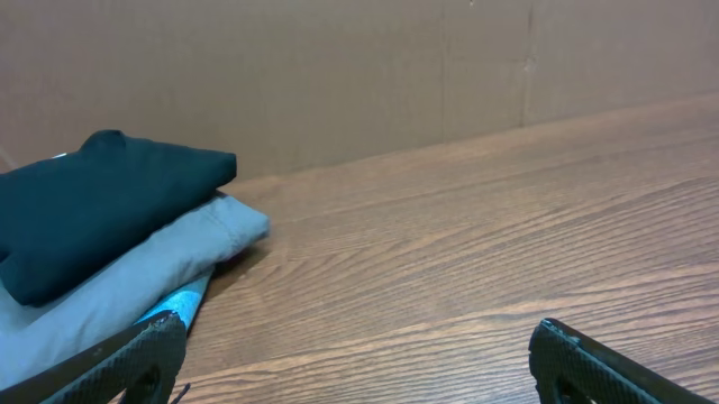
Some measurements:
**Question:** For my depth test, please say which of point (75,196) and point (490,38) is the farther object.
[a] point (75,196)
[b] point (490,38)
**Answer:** b

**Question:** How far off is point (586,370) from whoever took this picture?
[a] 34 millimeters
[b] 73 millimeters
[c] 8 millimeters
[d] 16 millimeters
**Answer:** b

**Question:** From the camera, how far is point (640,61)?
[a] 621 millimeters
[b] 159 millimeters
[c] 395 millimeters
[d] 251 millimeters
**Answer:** a

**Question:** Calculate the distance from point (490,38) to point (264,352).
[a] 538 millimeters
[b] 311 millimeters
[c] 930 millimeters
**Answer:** a

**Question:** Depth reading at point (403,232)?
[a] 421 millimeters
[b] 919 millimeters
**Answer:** a

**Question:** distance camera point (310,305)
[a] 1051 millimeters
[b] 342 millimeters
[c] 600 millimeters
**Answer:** b

